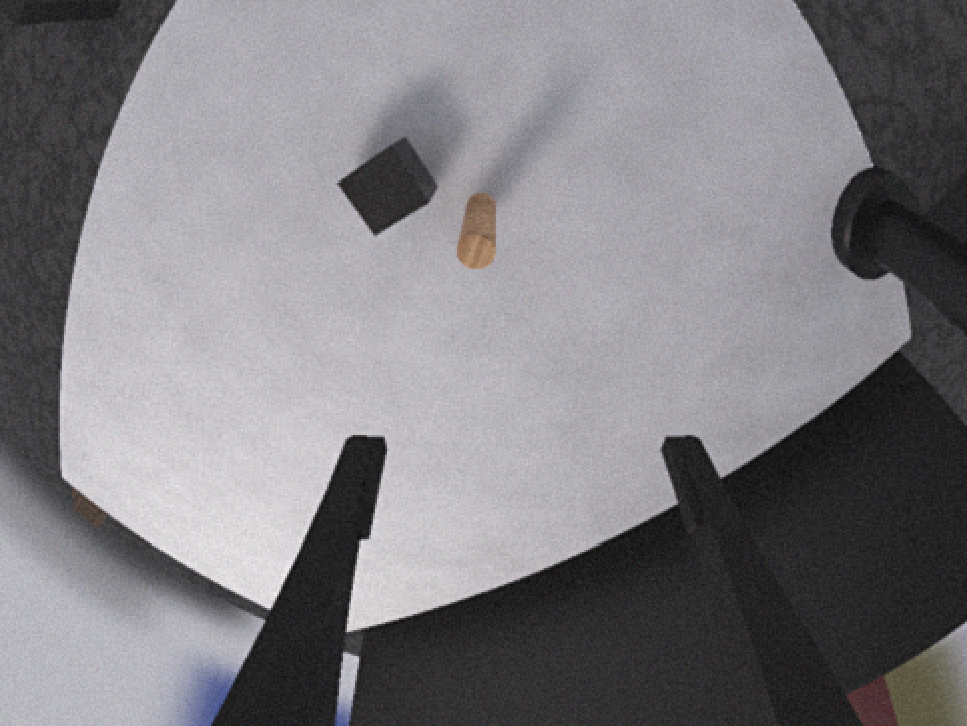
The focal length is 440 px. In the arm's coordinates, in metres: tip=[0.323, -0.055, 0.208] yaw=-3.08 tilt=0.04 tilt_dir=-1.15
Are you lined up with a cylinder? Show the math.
Cylinder: at (478, 231)
Spot straight below the gripper: (508, 202)
Gap right in the picture ≈ -0.016 m
Gap up in the picture ≈ 0.007 m (as if seen from straight overhead; perspective puts the point's pixel below the landing spot)
Picture right, in the arm's axes = (cos(yaw), sin(yaw)) = (cos(-3.08), sin(-3.08)) = (-0.998, -0.062)
Picture up, in the arm's axes = (-sin(yaw), cos(yaw)) = (0.062, -0.998)
Move = gap right × picture right + gap up × picture up = -0.016 × (-0.998, -0.062) + 0.007 × (0.062, -0.998) = (0.016, -0.006) m
Goal = tip + move = (0.323, -0.055) + (0.016, -0.006) = (0.339, -0.061) m
Length of the move = √(0.016² + (-0.006)²) = 0.017 m
Lined up (within 0.02 m)? 0.017 < 0.02, so yes
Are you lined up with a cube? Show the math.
Cube: at (390, 187)
Spot straight below the gripper: (508, 202)
Gap right in the picture ≈ -0.064 m
Gap up in the picture ≈ 0.019 m
Picture right, in the arm's axes = (cos(yaw), sin(yaw)) = (cos(-3.08), sin(-3.08)) = (-0.998, -0.062)
Picture up, in the arm's axes = (-sin(yaw), cos(yaw)) = (0.062, -0.998)
Move = gap right × picture right + gap up × picture up = -0.064 × (-0.998, -0.062) + 0.019 × (0.062, -0.998) = (0.065, -0.015) m
Goal = tip + move = (0.323, -0.055) + (0.065, -0.015) = (0.388, -0.070) m
Length of the move = √(0.065² + (-0.015)²) = 0.067 m
Lined up (within 0.02 m)? 0.067 ≥ 0.02, so no
